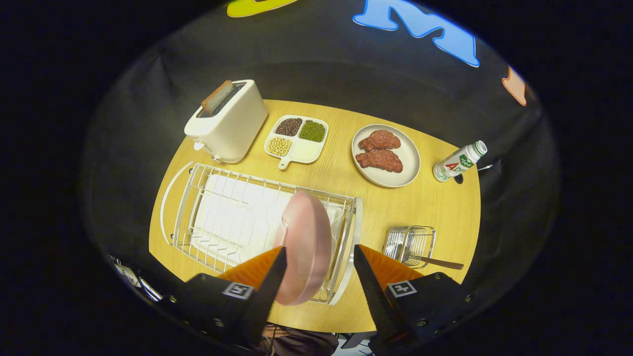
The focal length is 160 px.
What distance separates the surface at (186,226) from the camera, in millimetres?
It's about 312 millimetres away.

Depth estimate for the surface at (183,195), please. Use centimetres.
It's about 28.7 centimetres away.

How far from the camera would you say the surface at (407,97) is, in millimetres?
About 366 millimetres.

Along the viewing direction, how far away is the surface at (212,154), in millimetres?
336 millimetres or so.

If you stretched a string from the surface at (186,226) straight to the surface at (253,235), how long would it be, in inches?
My estimate is 8.6 inches.

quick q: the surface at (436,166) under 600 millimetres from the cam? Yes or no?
Yes.

